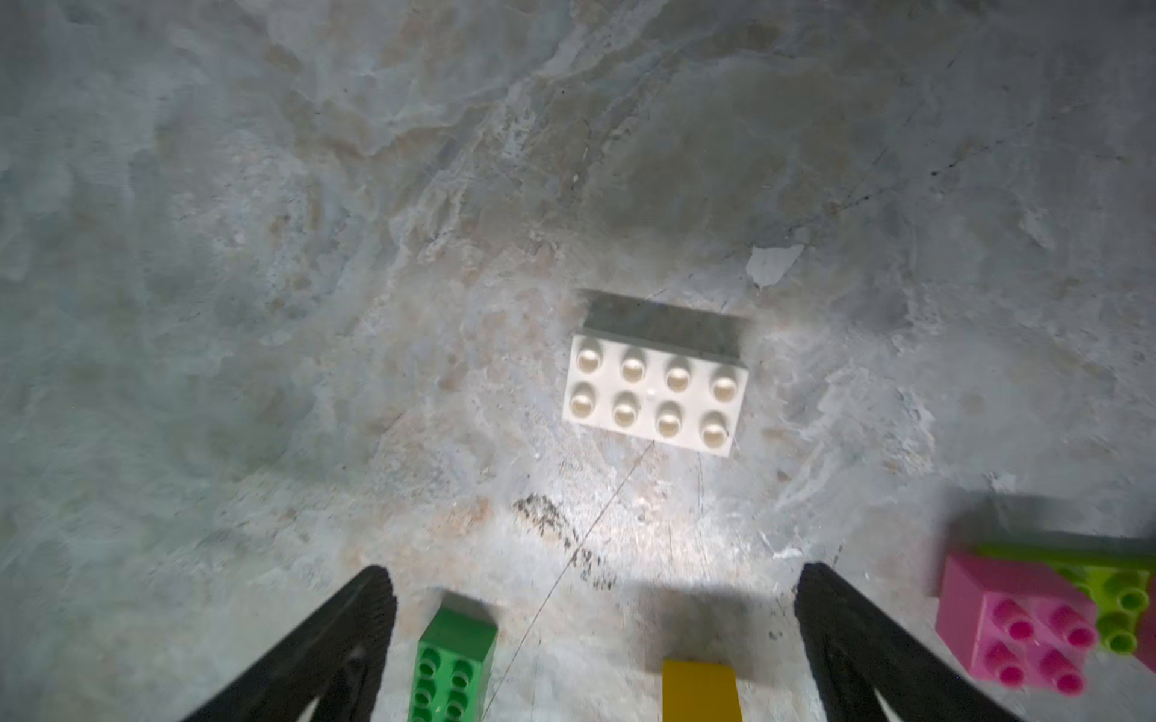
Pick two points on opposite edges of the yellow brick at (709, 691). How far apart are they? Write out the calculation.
Actual span ≈ 3.1 cm
Edge pixels: (663, 691), (736, 691)
Apparent span = 736 - 663 = 73 px
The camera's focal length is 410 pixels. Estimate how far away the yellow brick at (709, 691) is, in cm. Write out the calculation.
Depth = focal length · actual span / apparent span = 410 · 3.1 / 73 = 17.4 cm
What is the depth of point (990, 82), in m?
0.129
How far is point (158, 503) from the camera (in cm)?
20.7
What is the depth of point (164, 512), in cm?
20.7
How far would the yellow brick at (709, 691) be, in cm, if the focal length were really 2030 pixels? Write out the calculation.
Depth = focal length · actual span / apparent span = 2030 · 3.1 / 73 = 86.2 cm
